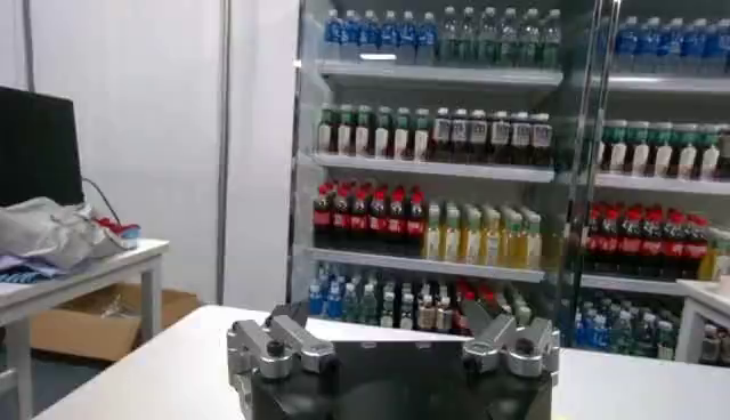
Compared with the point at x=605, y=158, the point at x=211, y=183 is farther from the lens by 0.79 metres.
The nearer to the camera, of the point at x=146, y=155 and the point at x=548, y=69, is the point at x=548, y=69.
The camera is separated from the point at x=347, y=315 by 1.45 metres.
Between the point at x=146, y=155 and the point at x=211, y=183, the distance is 0.43 metres.
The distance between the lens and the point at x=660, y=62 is 1.33 metres.
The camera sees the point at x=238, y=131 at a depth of 2.09 metres.
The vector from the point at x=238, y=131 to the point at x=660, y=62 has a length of 1.92 metres.
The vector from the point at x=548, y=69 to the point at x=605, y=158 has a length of 0.38 metres.
